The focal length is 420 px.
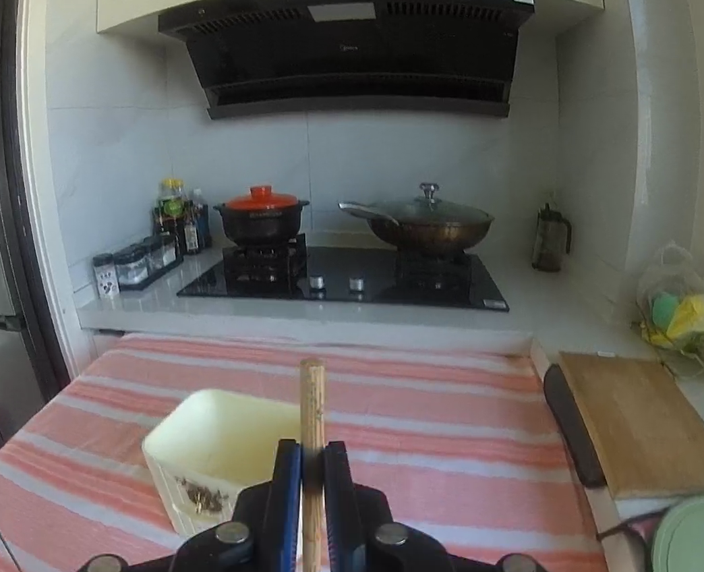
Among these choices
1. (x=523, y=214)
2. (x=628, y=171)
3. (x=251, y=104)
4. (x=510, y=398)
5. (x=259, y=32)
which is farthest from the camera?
(x=523, y=214)

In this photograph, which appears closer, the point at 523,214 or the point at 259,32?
the point at 259,32

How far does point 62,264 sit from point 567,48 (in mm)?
1449

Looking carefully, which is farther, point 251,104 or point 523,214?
point 523,214

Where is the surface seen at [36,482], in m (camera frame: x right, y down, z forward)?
(-0.430, 0.258, 0.396)

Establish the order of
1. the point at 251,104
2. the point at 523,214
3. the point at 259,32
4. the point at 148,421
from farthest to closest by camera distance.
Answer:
the point at 523,214, the point at 251,104, the point at 259,32, the point at 148,421

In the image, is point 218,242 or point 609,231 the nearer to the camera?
point 609,231

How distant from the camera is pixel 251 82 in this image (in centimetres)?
105.5

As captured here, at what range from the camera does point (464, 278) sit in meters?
0.950

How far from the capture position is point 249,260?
40.74 inches

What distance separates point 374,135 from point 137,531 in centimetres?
115.8

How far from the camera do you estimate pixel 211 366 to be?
2.341ft

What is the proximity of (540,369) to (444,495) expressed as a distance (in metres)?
0.344

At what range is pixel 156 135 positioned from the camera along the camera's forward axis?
117.5 cm

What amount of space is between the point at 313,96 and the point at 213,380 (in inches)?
32.90

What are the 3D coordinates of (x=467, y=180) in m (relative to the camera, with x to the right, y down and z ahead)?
(0.355, -0.327, 1.208)

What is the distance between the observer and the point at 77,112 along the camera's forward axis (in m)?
0.794

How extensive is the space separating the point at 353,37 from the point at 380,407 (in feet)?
2.948

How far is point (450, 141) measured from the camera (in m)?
1.178

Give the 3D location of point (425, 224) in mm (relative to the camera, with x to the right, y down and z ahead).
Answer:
(158, -134, 877)

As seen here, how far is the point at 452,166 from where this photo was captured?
120.2 centimetres

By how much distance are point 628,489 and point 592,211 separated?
2.505 feet

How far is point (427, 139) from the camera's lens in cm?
118.7
